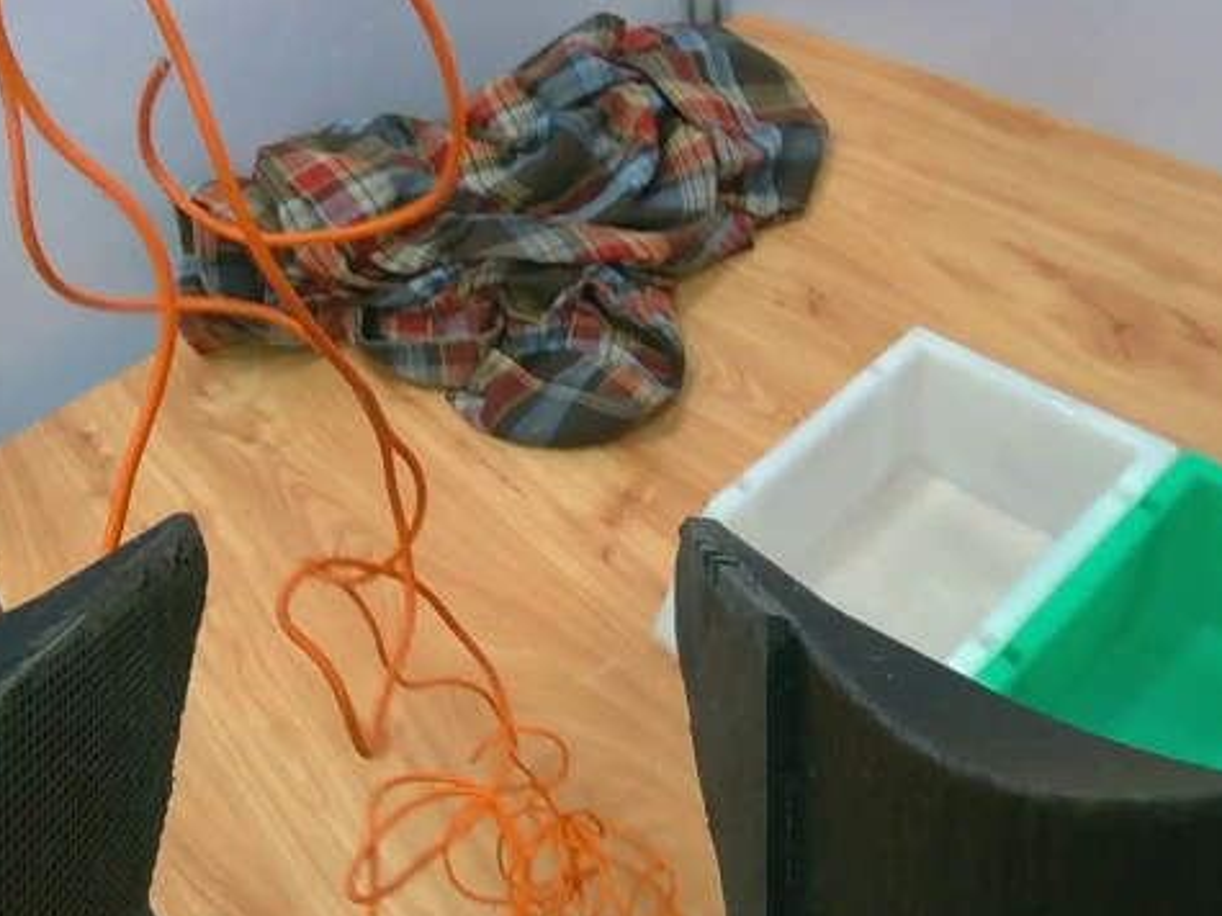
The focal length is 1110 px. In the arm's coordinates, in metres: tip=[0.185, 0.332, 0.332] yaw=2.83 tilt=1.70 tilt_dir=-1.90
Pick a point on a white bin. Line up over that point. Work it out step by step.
White bin: pixel (948, 485)
Where the gripper would land: below the picture
Gap right in the picture ≈ 0.172 m
Gap up in the picture ≈ 0.271 m
Picture right, in the arm's axes = (cos(yaw), sin(yaw)) = (cos(2.83), sin(2.83)) = (-0.952, 0.307)
Picture up, in the arm's axes = (-sin(yaw), cos(yaw)) = (-0.307, -0.952)
Move = gap right * picture right + gap up * picture up = 0.172 * (-0.952, 0.307) + 0.271 * (-0.307, -0.952) = (-0.247, -0.205) m
Target = tip + move = (0.185, 0.332) + (-0.247, -0.205) = (-0.062, 0.127) m
Length of the move = sqrt((-0.247)^2 + (-0.205)^2) = 0.321 m
Lined up to begin with (within 0.02 m)? 0.321 >= 0.02, so no
